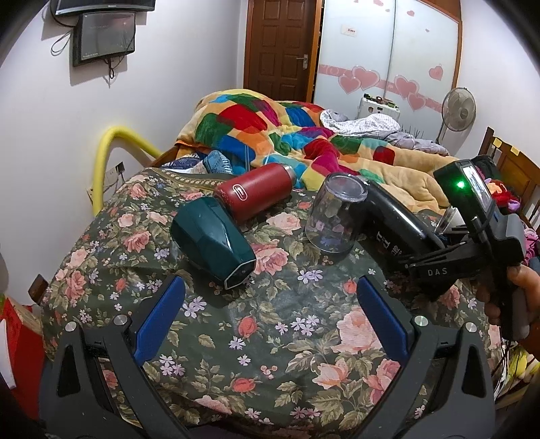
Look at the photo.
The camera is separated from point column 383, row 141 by 694 mm.
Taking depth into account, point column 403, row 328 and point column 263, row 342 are 152 mm apart.
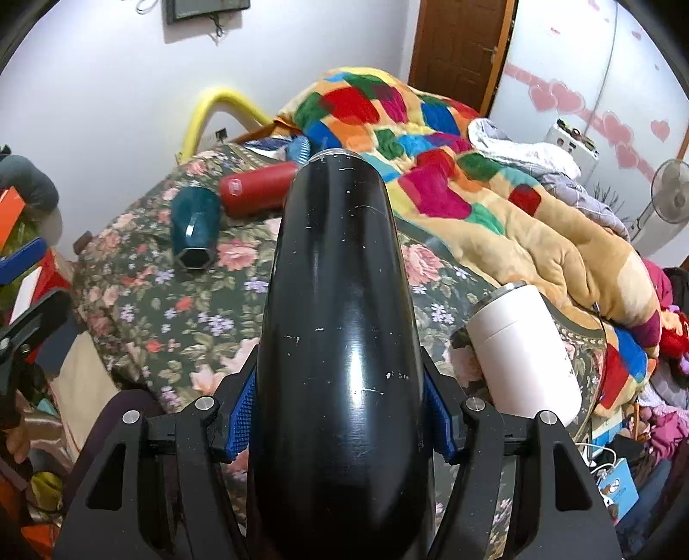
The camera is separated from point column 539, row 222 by 461 mm.
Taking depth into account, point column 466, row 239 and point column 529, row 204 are 281 mm apart.
